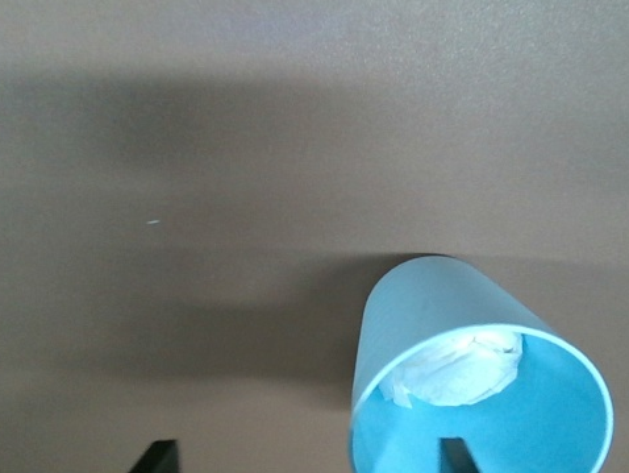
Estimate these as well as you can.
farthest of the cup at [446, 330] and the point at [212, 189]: the point at [212, 189]
